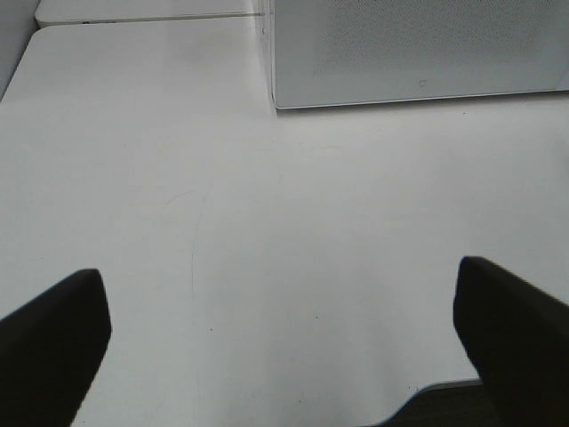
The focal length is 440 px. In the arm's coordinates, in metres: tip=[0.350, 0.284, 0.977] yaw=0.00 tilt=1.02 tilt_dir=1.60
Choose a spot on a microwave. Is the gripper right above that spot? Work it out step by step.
Microwave: at (334, 52)
Going straight down, the gripper lands: below the image
Error right in the image ≈ 0.053 m
Error up in the image ≈ 0.370 m
Image right, in the arm's axes = (cos(yaw), sin(yaw)) = (cos(0.00), sin(0.00)) = (1.000, 0.000)
Image up, in the arm's axes = (-sin(yaw), cos(yaw)) = (0.000, 1.000)
Move = error right · image right + error up · image up = 0.053 · (1.000, 0.000) + 0.370 · (0.000, 1.000) = (0.053, 0.370) m
Goal = tip + move = (0.350, 0.284) + (0.053, 0.370) = (0.403, 0.654) m
Length of the move = √(0.053² + 0.370²) = 0.374 m
Lined up (within 0.02 m)? 0.374 ≥ 0.02, so no
